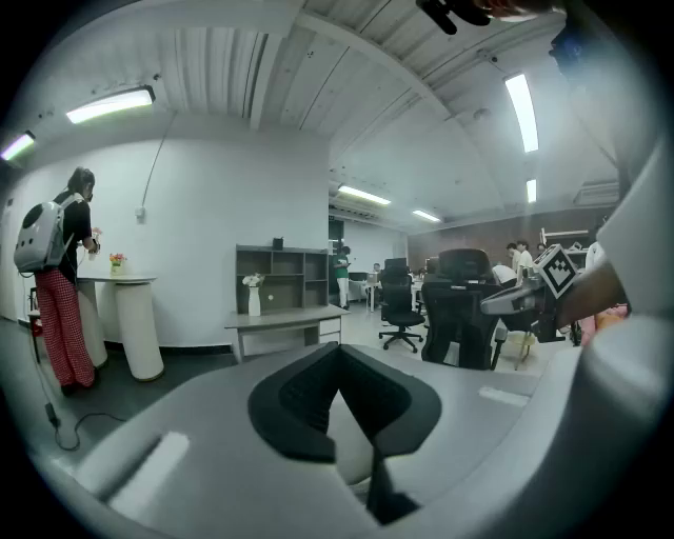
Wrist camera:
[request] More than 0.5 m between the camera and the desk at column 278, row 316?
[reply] Yes.
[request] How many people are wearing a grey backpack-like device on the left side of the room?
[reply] Just one
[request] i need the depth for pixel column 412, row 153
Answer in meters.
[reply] 2.10 m.
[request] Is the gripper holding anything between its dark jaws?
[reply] No, nothing
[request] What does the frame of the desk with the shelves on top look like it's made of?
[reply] It looks like it is made of wood or wood-like board.
